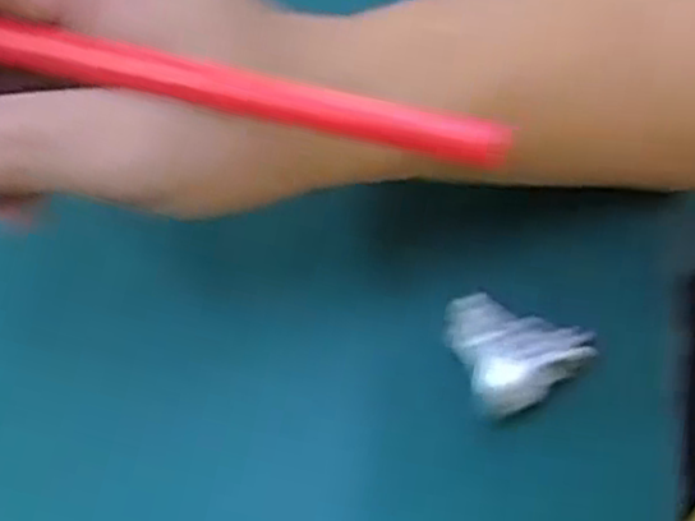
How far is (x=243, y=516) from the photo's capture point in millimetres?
471

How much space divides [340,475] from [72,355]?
139mm

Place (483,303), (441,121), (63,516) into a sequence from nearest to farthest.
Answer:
1. (441,121)
2. (483,303)
3. (63,516)

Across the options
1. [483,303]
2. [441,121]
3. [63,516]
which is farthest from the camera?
[63,516]

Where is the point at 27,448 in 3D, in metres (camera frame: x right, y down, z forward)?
(-0.147, 0.086, 0.459)

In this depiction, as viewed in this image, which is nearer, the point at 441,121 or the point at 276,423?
the point at 441,121

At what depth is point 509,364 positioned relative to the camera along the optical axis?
0.947 feet

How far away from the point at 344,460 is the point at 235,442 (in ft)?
0.172

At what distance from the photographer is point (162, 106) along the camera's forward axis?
0.687ft

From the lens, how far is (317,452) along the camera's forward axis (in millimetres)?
477

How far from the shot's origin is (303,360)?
47.6cm

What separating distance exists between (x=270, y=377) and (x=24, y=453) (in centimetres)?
11.7

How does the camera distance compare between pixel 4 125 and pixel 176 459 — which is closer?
pixel 4 125

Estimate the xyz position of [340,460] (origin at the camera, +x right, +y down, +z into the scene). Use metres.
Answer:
(-0.003, 0.096, 0.478)

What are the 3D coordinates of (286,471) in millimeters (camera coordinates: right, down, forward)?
(-29, 101, 477)

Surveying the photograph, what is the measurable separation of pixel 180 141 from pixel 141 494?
293 millimetres

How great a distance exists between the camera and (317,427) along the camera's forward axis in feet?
1.570

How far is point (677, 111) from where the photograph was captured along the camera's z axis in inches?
11.04

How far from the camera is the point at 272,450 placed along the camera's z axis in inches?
18.79

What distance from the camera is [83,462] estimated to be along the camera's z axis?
464 mm

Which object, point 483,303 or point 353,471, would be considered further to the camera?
point 353,471

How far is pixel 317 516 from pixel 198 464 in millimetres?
61

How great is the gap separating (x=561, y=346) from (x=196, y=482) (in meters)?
0.237
